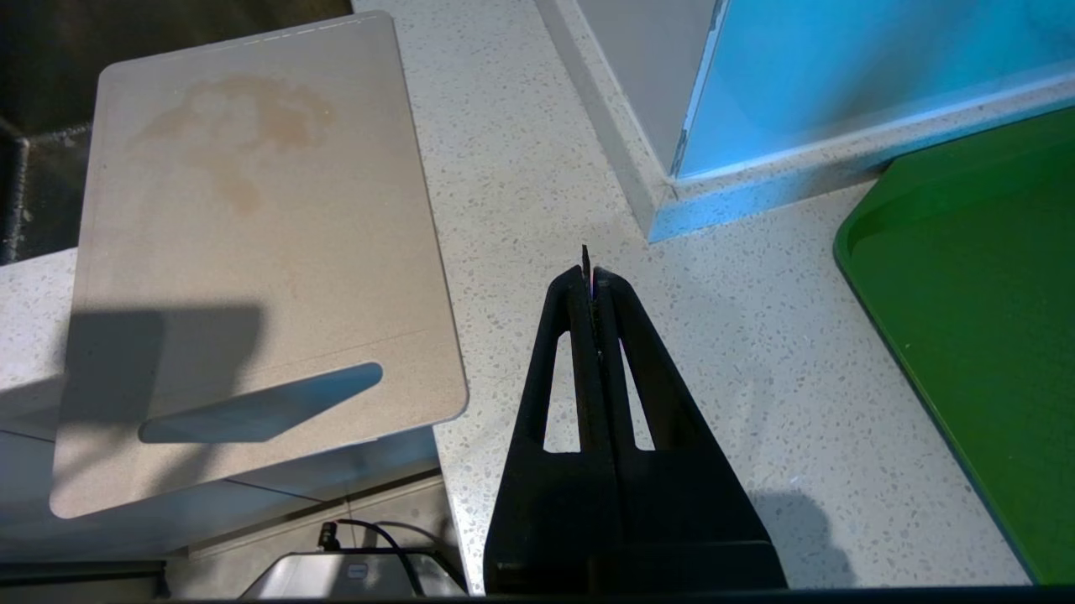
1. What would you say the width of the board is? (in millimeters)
258
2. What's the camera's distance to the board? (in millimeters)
385
